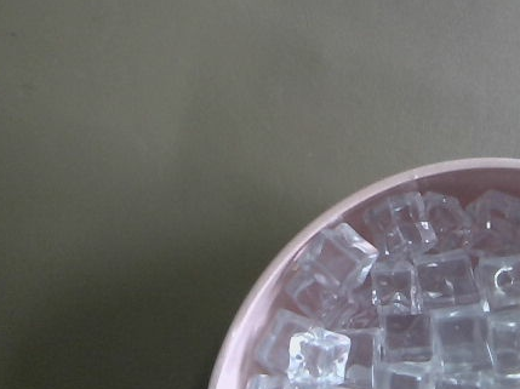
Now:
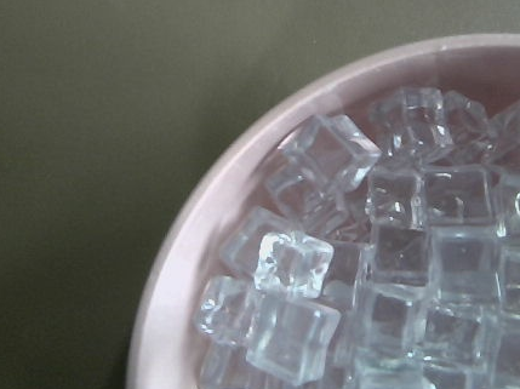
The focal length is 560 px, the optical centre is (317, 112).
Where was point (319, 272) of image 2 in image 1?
[341, 361]
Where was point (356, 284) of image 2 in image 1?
[373, 366]
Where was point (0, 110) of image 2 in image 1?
[48, 249]
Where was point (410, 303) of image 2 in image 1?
[420, 378]
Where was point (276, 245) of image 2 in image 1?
[303, 344]
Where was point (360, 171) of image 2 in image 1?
[364, 269]
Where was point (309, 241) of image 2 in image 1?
[329, 336]
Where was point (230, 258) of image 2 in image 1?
[264, 358]
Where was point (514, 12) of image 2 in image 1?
[473, 109]
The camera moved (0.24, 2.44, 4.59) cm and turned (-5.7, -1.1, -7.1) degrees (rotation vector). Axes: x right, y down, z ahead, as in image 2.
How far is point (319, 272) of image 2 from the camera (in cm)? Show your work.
In image 1: (341, 361)
Lens distortion: small
With the camera's turn undone = (341, 361) rotated by (5.7, 1.1, 7.1) degrees = (324, 299)
Shift in y = 299 - 272 = 27 px
Pixels from centre = 299 - 112 = 187 px
Depth = (focal length · move down - pixels from centre · move ahead) / shift = (560 · 2.44 - 187 · 4.59) / 27 = (1366.4 - 858.33) / 27 = 508.07 / 27 = 18.8 cm
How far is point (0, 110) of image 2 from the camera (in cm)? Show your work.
In image 1: (48, 249)
Lens distortion: small
With the camera's turn undone = (48, 249) rotated by (5.7, 1.1, 7.1) degrees = (54, 158)
Shift in x = 54 - 0 = 54 px
Pixels from centre = 54 - 317 = -263 px
Depth = (focal length · move right - pixels from centre · move ahead) / shift = (560 · 0.24 - (-263) · 4.59) / 54 = (134.4 - (-1207.17)) / 54 = 1341.57 / 54 = 24.8 cm
